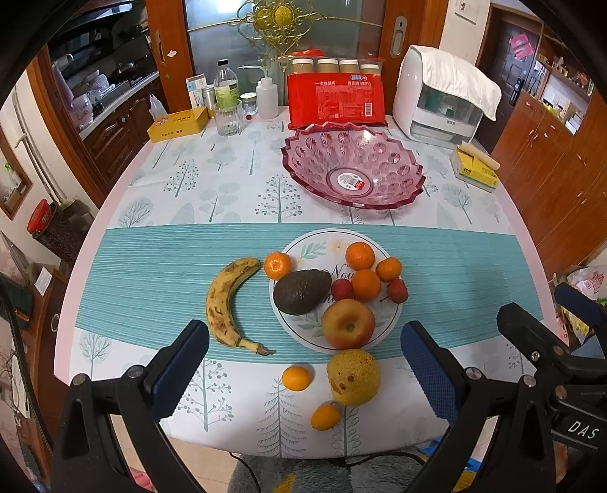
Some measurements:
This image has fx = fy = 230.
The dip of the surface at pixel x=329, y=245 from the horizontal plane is 0°.
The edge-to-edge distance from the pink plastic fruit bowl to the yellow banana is 0.138 m.
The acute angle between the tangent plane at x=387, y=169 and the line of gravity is 52°.
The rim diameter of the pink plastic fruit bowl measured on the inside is 0.258 m.
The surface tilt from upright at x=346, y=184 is 89°.
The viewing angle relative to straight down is 33°.
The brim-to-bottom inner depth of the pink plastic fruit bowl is 0.067 m.
